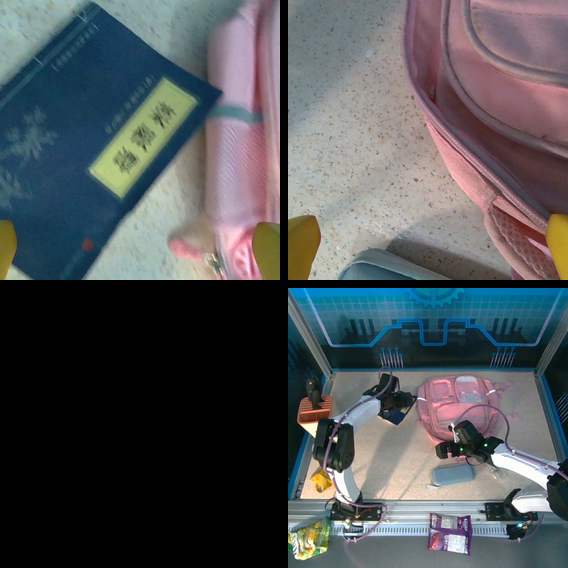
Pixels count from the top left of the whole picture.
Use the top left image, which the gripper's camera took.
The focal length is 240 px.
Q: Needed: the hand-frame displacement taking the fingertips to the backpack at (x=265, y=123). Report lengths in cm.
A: Right by 10.3 cm, then up by 0.5 cm, then forward by 10.9 cm
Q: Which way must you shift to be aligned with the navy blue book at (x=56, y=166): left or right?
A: Left
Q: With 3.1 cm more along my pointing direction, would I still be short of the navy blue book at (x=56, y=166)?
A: Yes
